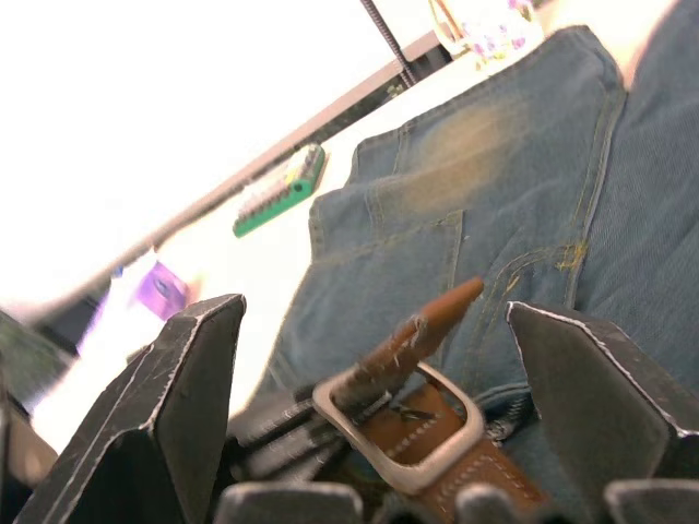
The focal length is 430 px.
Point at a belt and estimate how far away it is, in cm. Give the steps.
Location: (426, 444)
Edge pixels: (234, 473), (473, 403)
Size in pixels = √((473 − 234)² + (473 − 403)²) = 249 px
Real size ≈ 8.2 cm
Depth = focal length × real size ÷ size in pixels = 430 × 8.2 ÷ 249 = 14.2 cm
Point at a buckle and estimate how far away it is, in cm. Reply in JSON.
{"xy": [409, 479], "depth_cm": 12.2}
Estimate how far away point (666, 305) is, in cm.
16.6
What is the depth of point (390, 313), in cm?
27.8
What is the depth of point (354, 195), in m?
0.429
